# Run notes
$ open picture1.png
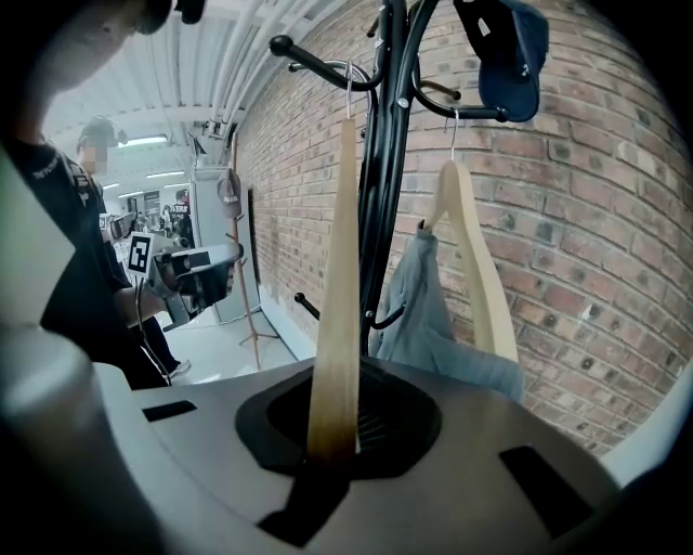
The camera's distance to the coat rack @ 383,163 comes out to 6.1 in.
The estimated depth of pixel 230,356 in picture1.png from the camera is 51.5 in.
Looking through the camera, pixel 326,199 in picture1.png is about 26.5 in away.
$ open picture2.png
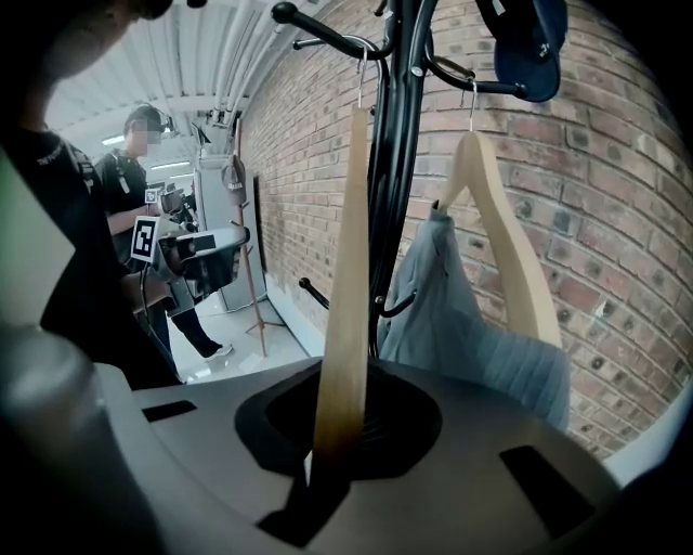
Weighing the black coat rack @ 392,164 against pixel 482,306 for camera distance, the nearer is the black coat rack @ 392,164.
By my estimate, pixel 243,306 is 70.1 in from the camera.
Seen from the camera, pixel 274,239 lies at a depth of 54.1 in.
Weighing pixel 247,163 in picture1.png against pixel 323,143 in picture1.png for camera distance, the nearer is pixel 323,143 in picture1.png.
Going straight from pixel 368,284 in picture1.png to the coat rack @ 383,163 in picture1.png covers 5.6 in.
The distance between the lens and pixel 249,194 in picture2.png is 55.3 in.
